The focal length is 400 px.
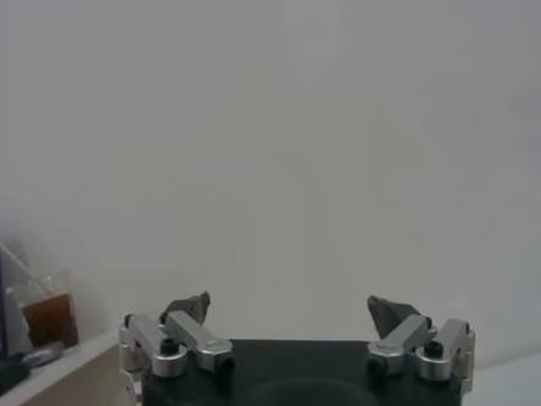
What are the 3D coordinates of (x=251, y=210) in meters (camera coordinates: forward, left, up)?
(0.661, 0.031, -0.012)

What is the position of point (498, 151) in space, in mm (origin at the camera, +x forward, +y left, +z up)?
(588, -337, 75)

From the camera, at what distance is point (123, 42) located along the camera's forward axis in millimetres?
715

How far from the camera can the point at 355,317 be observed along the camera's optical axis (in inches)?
24.57

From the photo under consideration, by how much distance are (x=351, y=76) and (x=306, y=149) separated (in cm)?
13.4

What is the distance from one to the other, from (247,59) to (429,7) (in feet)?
0.96

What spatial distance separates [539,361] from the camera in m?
0.54

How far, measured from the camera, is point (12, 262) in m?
0.75

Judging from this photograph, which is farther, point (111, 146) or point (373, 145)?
point (111, 146)

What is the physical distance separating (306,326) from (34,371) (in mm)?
393

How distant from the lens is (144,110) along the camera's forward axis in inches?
27.72

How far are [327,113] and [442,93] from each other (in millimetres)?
176

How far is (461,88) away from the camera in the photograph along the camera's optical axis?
601 millimetres

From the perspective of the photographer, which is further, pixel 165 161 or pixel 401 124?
pixel 165 161

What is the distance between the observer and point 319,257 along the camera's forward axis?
2.091 feet

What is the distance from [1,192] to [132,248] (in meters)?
0.29

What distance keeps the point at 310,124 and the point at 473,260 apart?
32.1cm

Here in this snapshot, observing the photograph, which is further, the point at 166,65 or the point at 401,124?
the point at 166,65

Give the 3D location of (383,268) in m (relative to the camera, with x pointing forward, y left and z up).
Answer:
(0.617, -0.174, -0.101)

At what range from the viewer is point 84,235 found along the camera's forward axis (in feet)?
2.38

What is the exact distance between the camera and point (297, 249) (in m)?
0.65
